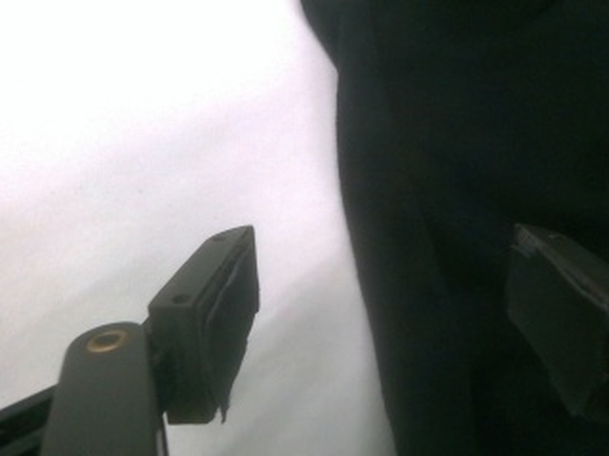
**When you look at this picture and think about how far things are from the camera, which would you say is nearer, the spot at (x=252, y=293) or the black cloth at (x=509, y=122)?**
The spot at (x=252, y=293).

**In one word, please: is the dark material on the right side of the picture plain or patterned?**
Plain

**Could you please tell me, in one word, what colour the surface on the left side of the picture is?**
White

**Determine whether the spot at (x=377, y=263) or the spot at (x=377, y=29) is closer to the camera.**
The closer one is the spot at (x=377, y=263).

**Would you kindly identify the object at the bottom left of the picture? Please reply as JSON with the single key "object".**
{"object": "gripper finger"}

